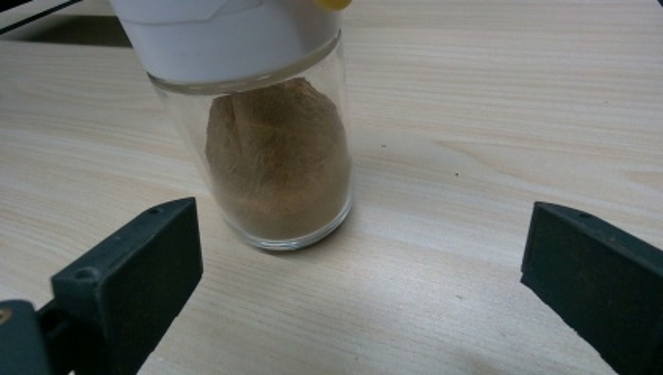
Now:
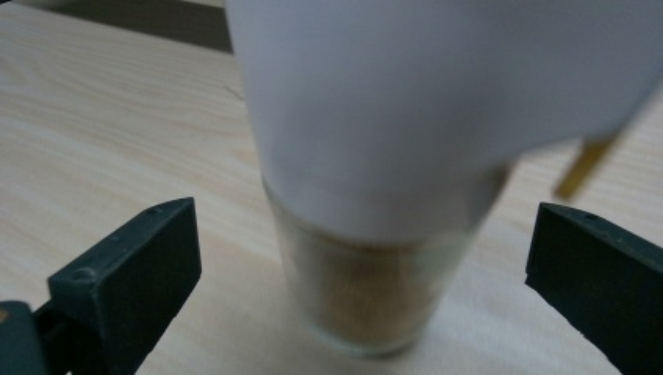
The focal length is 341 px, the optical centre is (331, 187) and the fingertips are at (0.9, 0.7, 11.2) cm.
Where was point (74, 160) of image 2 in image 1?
[47, 151]
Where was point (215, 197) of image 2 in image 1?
[168, 159]
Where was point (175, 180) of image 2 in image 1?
[134, 152]
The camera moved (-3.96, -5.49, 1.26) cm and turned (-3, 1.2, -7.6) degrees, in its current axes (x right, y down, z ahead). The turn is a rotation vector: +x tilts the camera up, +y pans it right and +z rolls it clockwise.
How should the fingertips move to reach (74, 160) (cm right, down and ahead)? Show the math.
Match in image 1: (47, 151)
Lens distortion: small
Without the rotation = (47, 151) rotated by (3, -1.2, 7.6) degrees = (40, 93)
Parallax in y = 93 - 160 = -67 px
Pixels from centre = 93 - 187 = -94 px
Depth = (focal length * move down - pixels from centre * move ahead) / parallax = (341 * (-5.49) - (-94) * 1.26) / (-67) = (-1872.09 - (-118.44)) / (-67) = -1753.65 / (-67) = 26.2 cm
Right of the camera: about -20.0 cm
Down from the camera: about -2.1 cm
From the fingertips = (right, down, depth) - fingertips = (-20.0, -2.1, 26.2) - (0.9, 0.7, 11.2) = (-20.9, -2.8, 15.0) cm
Between the fingers? no
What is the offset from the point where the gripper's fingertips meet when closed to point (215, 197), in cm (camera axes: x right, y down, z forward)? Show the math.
Match in image 1: (168, 159)
Lens distortion: small
Without the rotation = (168, 159) rotated by (3, -1.2, 7.6) degrees = (164, 118)
Parallax in y = 118 - 197 = -79 px
Pixels from centre = 118 - 187 = -69 px
Depth = (focal length * move down - pixels from centre * move ahead) / parallax = (341 * (-5.49) - (-69) * 1.26) / (-79) = (-1872.09 - (-86.94)) / (-79) = -1785.15 / (-79) = 22.6 cm
Right of the camera = (x - centre x) * depth / focal length = (215 - 331) * 22.6 / 341 = -7.7 cm
Down from the camera = (y - centre y) * depth / focal length = (197 - 187) * 22.6 / 341 = 0.7 cm
From the fingertips = (right, down, depth) - fingertips = (-7.7, 0.7, 22.6) - (0.9, 0.7, 11.2) = (-8.6, 0.0, 11.4) cm
Between the fingers? no
